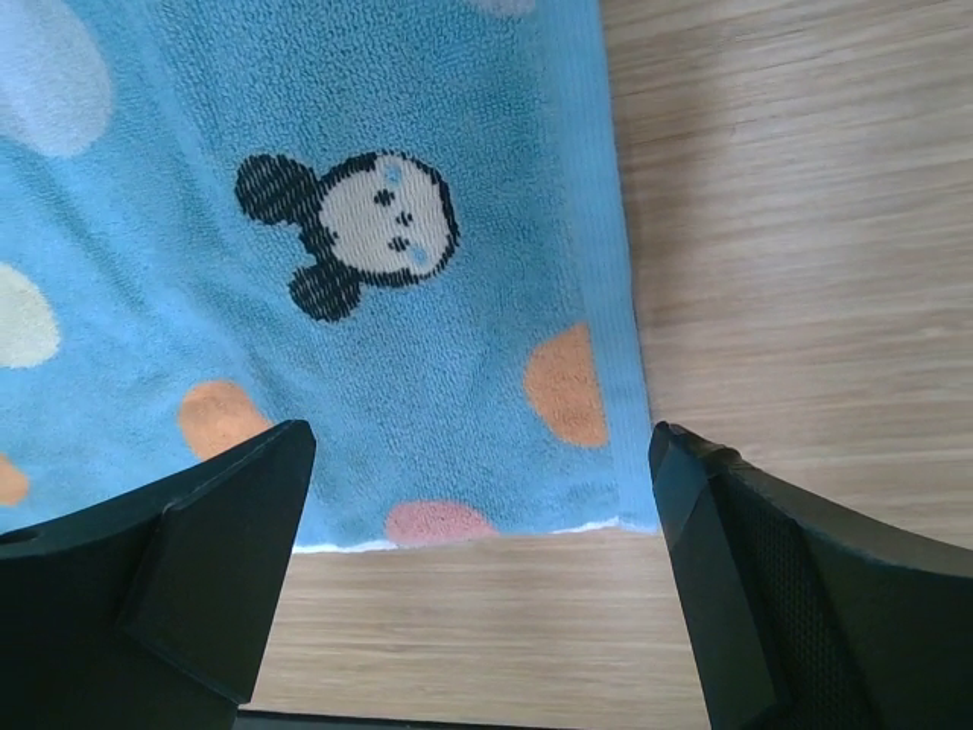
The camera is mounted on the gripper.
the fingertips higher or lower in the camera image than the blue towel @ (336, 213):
lower
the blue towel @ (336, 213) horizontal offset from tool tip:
4.0 cm left
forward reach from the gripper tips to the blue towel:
5.8 cm
